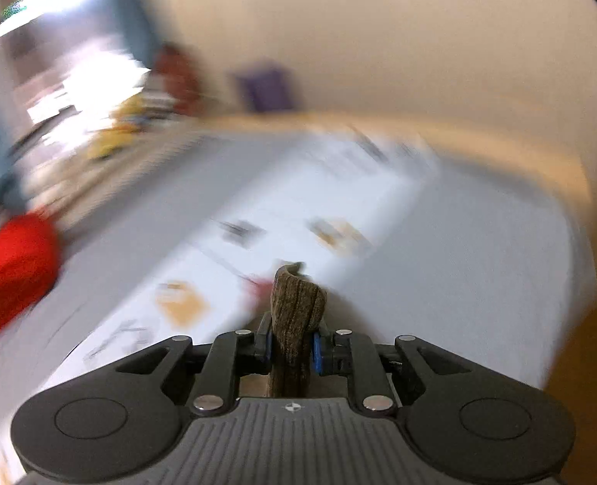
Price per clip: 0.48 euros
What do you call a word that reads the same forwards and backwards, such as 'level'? A word like that is called a palindrome.
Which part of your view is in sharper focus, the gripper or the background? The gripper
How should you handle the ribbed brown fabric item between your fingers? Keep a gentle but steady grip so the soft fabric doesn't slip or get stretched.
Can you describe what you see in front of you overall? Your black gripper is at the bottom of the view, with a ribbed brown fabric item between its fingers. Beyond it is a blurry grey surface with a white strip across it that carries some drawings or small items. A red object sits at the left, bright light comes from the upper left, and a plain beige wall is at the back.
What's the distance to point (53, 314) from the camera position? 51.7 cm.
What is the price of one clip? 0.48 euros
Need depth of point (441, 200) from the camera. 40.5 cm.
